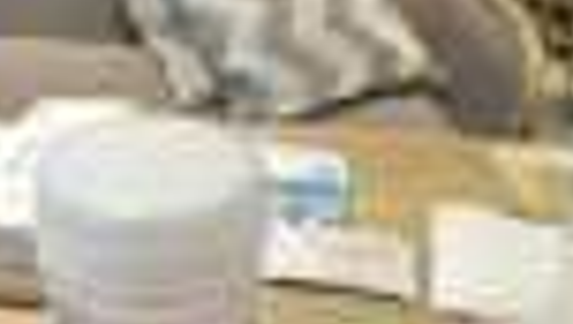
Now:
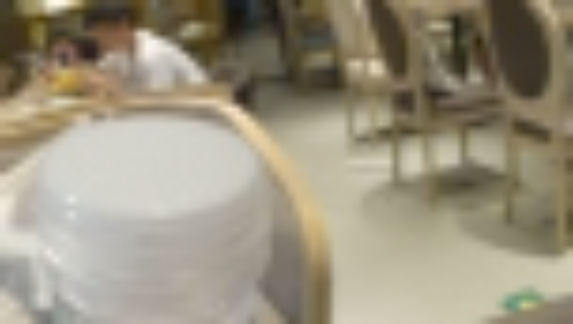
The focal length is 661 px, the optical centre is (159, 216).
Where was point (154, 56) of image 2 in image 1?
out of view
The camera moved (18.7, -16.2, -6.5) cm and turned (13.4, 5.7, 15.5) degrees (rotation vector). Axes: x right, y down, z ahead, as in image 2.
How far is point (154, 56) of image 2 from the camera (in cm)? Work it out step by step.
Same point in image 1: out of view, so can't triangulate
Depth by eye ≈ 266.2 cm
